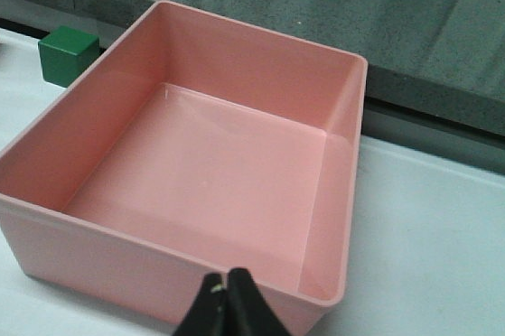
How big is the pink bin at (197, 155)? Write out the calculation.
True size ≈ 23.7 cm
Opposite edges: (33, 123), (350, 213)
Size in the image = √((350 - 33)² + (213 - 123)²) = 330 px
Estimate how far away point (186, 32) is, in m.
0.507
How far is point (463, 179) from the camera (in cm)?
52.6
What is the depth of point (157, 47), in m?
0.509
